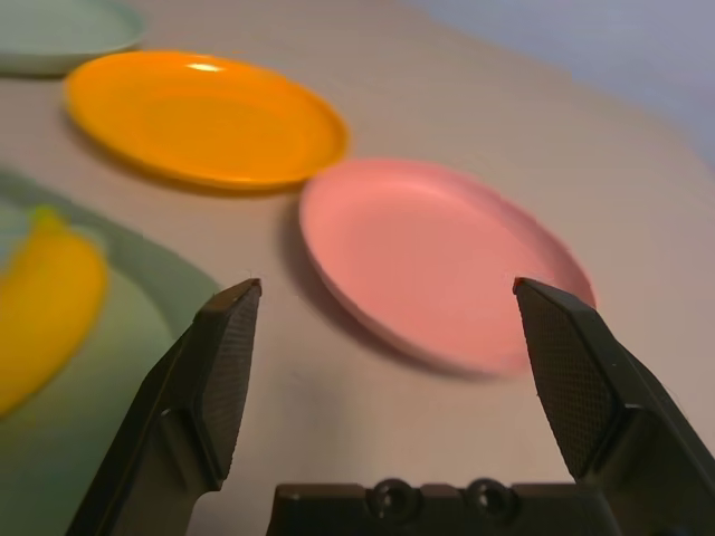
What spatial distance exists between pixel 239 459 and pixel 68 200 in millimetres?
181

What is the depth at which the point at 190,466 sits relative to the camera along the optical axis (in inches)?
3.31

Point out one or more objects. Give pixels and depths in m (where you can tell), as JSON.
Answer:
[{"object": "banana", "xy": [46, 313]}, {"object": "pink plate", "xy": [442, 256], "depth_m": 0.293}]

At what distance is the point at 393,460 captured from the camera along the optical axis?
0.186 metres

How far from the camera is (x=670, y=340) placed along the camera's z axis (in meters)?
0.297

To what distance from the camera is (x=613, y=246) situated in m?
0.373

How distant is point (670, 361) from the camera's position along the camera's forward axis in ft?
0.916

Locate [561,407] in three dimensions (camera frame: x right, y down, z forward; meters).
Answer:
(0.047, 0.031, 0.098)

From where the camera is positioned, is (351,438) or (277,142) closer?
(351,438)

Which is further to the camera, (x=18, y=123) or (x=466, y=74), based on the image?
(x=466, y=74)

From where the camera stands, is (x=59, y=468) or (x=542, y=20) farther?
(x=542, y=20)

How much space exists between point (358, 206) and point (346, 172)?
0.083 ft

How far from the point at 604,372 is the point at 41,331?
193 millimetres

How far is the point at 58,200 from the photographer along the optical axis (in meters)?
0.246

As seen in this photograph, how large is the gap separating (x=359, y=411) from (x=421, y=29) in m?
0.712

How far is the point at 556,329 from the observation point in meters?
0.103

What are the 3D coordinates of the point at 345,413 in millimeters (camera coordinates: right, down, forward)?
(-2, 66, 198)

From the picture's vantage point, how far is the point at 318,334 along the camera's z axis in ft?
0.746
